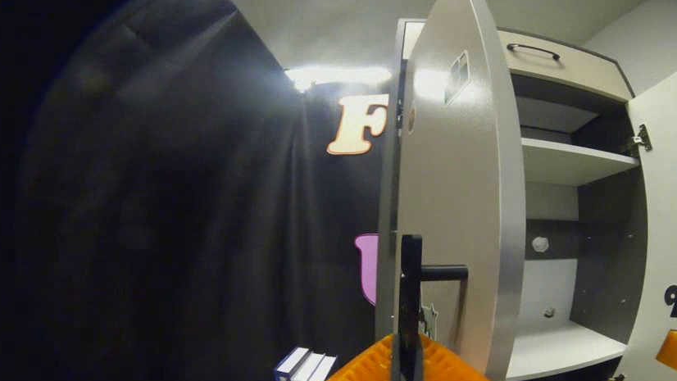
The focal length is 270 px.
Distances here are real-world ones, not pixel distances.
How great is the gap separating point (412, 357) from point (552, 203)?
2.303ft

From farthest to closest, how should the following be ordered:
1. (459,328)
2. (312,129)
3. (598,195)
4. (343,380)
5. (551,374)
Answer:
(312,129)
(598,195)
(551,374)
(459,328)
(343,380)

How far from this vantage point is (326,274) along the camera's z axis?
0.893 metres

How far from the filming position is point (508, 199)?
0.086 meters

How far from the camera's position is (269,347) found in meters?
0.735

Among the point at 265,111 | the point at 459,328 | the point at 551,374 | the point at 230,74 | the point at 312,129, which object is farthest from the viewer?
the point at 312,129

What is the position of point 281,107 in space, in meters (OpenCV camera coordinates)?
(-0.228, -0.351, 0.934)

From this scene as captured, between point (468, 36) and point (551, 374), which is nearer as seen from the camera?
point (468, 36)

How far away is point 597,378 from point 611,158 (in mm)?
589

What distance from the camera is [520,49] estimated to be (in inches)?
13.58

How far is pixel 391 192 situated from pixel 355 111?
767mm

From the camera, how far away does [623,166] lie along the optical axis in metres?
0.287

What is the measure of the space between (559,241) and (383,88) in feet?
2.984

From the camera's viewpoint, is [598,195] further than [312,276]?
No

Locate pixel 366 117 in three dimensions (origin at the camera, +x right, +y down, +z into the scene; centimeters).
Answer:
(9.7, -32.3, 98.5)

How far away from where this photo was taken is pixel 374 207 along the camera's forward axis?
0.905 meters

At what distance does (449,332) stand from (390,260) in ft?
0.630

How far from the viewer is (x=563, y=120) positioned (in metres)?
0.463

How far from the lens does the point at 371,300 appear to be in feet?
2.737

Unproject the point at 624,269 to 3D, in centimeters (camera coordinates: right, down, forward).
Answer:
(57.9, 17.1, 27.1)

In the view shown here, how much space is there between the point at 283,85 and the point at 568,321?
131.7cm

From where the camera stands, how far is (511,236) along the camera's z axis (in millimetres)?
82

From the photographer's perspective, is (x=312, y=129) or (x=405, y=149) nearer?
(x=405, y=149)
